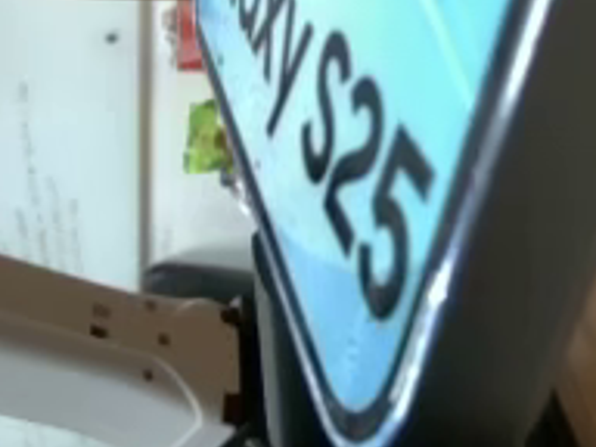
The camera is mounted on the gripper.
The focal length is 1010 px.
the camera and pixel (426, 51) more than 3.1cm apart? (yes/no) yes
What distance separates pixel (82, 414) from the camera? 42.4cm
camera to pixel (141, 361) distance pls 42.3cm
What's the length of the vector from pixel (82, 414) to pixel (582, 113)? 40.6cm
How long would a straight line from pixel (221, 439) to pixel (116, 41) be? 253.8cm
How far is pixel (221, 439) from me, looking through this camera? 43.2cm
